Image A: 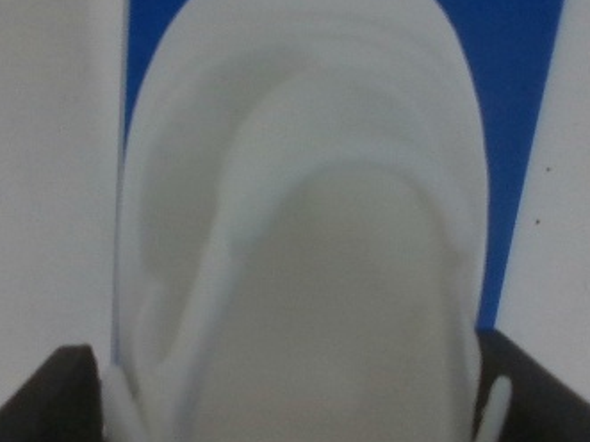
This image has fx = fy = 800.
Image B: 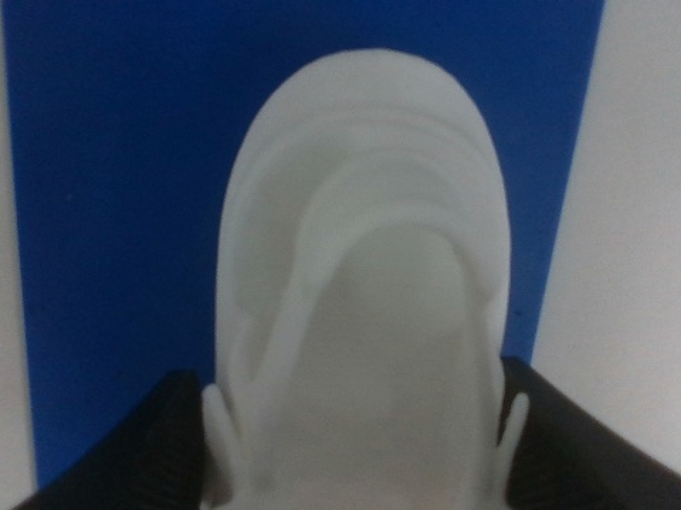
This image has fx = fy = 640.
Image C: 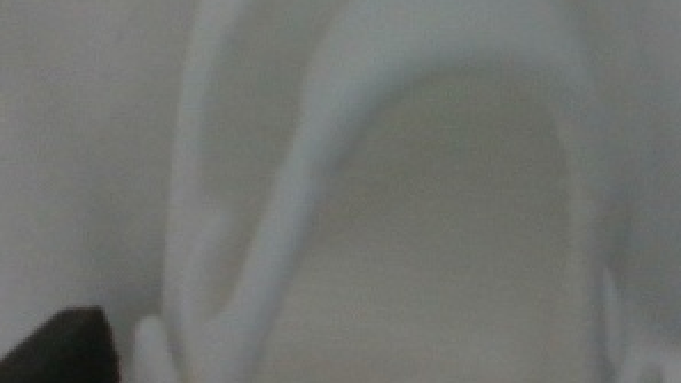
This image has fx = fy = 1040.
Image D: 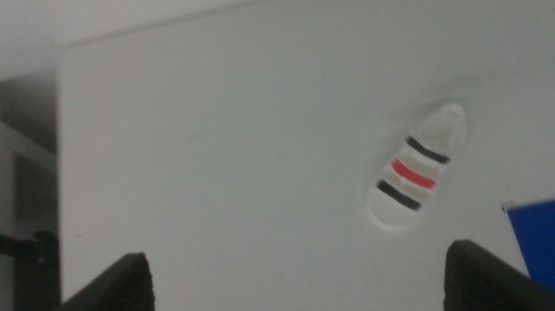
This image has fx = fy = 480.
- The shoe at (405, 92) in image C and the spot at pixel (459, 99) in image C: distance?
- 0.6 cm.
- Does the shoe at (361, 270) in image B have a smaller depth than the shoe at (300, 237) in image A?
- Yes.
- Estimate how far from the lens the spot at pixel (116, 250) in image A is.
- 20.2 cm.
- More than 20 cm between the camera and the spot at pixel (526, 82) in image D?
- Yes.
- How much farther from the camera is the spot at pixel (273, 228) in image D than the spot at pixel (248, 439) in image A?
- 29.3 cm.
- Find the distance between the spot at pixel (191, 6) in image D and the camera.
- 53.4 cm.
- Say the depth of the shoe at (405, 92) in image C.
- 11.0 cm.
